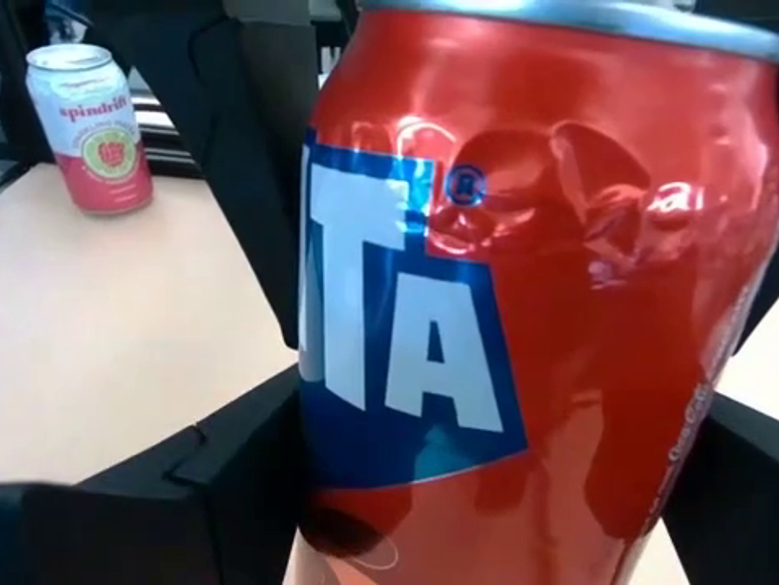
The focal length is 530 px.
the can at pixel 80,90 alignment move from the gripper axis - left: 27.0 centimeters, then up: 6.3 centimeters
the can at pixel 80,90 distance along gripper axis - 31.8 centimeters
